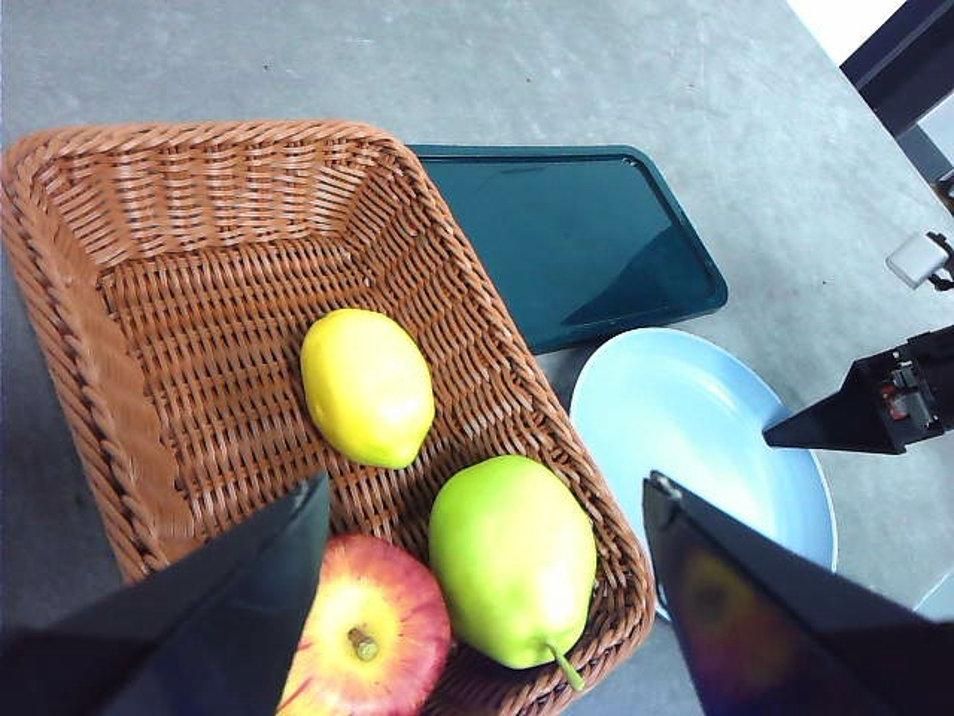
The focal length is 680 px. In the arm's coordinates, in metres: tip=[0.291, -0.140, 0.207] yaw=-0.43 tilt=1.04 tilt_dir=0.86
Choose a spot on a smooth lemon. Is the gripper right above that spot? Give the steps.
Smooth lemon: pixel (368, 385)
Spot straight below the gripper: (287, 677)
Offset right in the picture ≈ 0.004 m
Offset up in the picture ≈ 0.103 m
Picture right, in the arm's axes = (cos(yaw), sin(yaw)) = (cos(-0.43), sin(-0.43)) = (0.909, -0.417)
Picture up, in the arm's axes = (-sin(yaw), cos(yaw)) = (0.417, 0.909)
Move = offset right × picture right + offset up × picture up = 0.004 × (0.909, -0.417) + 0.103 × (0.417, 0.909) = (0.047, 0.092) m
Goal = tip + move = (0.291, -0.140) + (0.047, 0.092) = (0.338, -0.048) m
Distance to move = √(0.047² + 0.092²) = 0.103 m
Lined up (within 0.02 m)? 0.103 ≥ 0.02, so no
